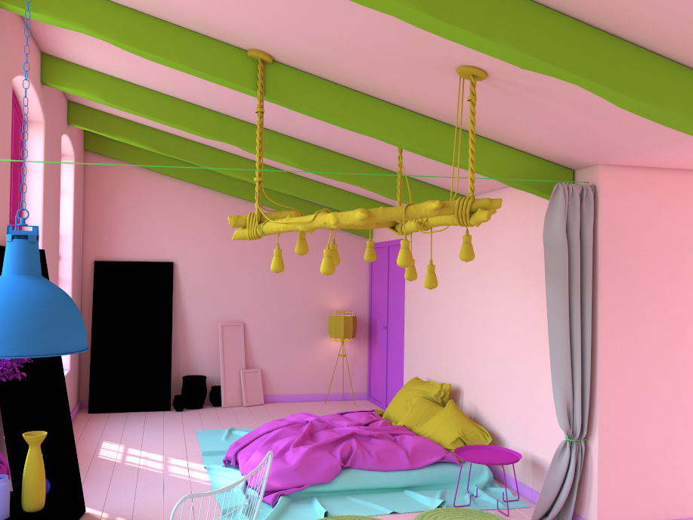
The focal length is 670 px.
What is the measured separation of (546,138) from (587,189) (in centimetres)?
59

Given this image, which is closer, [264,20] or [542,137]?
[264,20]

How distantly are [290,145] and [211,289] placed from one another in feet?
13.3

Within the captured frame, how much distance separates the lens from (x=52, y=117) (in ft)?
23.3

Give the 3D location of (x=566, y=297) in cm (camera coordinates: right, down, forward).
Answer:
(172, 29, 528)

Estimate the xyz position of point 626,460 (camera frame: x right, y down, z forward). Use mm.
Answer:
(2201, 1581, 5310)

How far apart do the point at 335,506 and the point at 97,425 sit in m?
4.34

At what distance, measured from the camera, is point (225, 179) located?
34.0ft

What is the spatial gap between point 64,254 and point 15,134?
2.81 metres

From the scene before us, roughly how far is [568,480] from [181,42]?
445 centimetres

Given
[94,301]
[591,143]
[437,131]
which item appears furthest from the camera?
[94,301]

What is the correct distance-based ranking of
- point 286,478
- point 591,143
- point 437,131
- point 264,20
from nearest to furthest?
point 264,20 < point 591,143 < point 437,131 < point 286,478

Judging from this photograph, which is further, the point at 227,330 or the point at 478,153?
the point at 227,330

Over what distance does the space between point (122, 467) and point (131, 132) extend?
4.04 metres

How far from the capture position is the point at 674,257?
5.46 meters

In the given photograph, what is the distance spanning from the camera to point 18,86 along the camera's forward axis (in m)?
6.07

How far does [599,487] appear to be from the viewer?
5.24 m

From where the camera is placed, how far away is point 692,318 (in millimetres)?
5497

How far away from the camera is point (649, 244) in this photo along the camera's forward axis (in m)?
5.40

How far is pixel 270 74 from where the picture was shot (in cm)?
496

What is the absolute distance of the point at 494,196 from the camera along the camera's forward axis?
6972mm

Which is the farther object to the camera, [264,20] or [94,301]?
[94,301]

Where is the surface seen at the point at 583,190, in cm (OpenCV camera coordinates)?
(187, -55, 534)
